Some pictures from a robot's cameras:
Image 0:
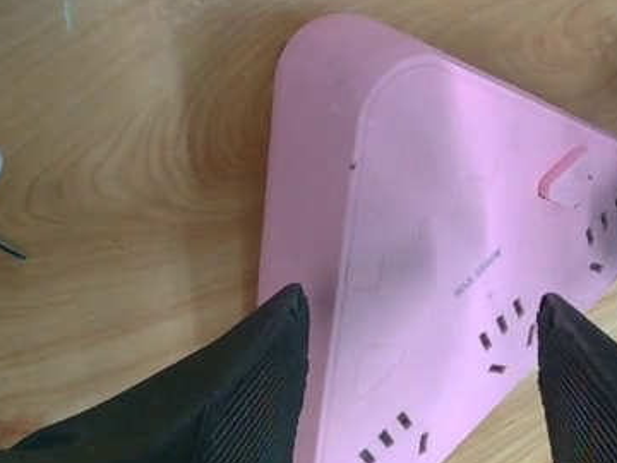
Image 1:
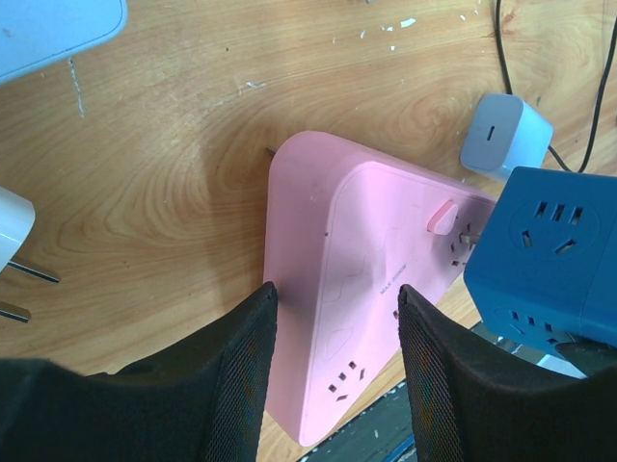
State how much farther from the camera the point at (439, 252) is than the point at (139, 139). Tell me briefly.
1.9 in behind.
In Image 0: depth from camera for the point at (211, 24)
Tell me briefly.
I'd say 6.6 in.
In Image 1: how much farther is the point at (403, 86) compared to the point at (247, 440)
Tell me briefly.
Close to 3.6 in.
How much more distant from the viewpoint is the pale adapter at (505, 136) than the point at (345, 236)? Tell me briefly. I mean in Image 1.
By about 3.0 in.
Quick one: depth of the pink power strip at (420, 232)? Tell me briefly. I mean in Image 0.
I'd estimate 6.2 in.
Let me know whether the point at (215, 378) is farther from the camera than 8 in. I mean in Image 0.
no
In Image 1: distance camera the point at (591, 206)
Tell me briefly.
Approximately 5.7 in.
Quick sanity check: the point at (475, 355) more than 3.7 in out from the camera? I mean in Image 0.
yes
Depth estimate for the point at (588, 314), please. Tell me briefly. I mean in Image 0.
Depth: 10.2 in.
